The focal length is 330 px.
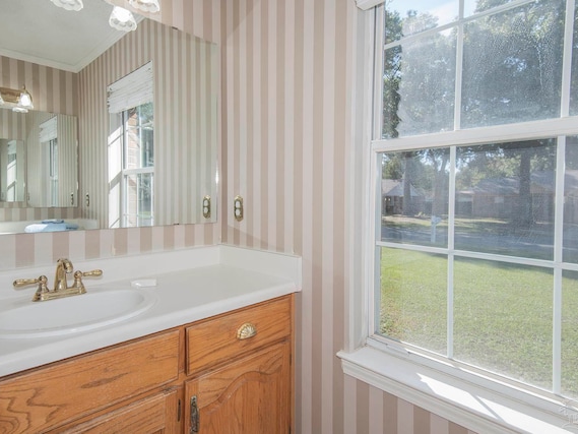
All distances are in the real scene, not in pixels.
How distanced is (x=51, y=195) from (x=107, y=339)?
0.72 m

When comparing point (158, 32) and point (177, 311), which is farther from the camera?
point (158, 32)

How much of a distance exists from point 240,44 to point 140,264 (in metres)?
1.14

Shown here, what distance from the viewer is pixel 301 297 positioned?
4.63 ft

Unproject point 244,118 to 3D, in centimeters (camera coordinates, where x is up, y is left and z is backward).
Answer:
(48, 22, -163)

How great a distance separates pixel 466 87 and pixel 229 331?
110cm

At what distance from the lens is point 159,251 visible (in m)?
1.54

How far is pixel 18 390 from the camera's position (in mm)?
752

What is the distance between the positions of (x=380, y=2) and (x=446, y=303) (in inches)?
40.7

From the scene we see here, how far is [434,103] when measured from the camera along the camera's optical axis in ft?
3.61

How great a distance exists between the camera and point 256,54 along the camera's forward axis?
1.55 m

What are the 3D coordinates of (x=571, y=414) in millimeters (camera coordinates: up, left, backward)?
(-506, -726, -849)

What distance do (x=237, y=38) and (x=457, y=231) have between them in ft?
4.44

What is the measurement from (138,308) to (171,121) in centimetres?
97

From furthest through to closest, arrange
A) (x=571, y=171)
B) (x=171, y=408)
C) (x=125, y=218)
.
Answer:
1. (x=125, y=218)
2. (x=171, y=408)
3. (x=571, y=171)

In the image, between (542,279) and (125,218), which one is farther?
(125,218)

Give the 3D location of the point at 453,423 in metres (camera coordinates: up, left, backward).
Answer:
(-0.61, -0.49, -0.98)

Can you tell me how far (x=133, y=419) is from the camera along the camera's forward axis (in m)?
0.92

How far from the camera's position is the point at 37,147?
4.18 ft

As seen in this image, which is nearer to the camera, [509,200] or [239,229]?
[509,200]

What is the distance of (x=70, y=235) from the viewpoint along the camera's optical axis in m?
1.31

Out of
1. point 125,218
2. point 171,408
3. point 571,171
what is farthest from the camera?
point 125,218

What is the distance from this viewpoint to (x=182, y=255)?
5.26 feet
